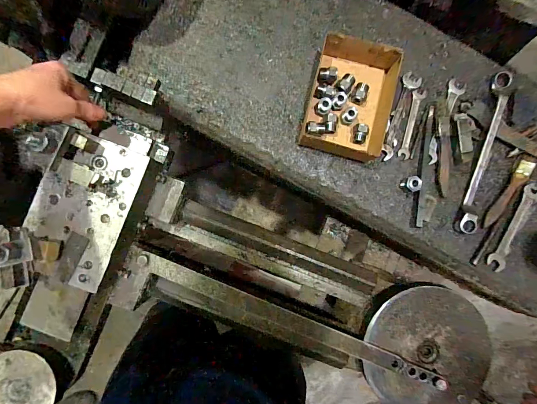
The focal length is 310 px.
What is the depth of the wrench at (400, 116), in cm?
47.8
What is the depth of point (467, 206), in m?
0.47
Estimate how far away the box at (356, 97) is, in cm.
45.9
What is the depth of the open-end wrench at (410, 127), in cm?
48.2
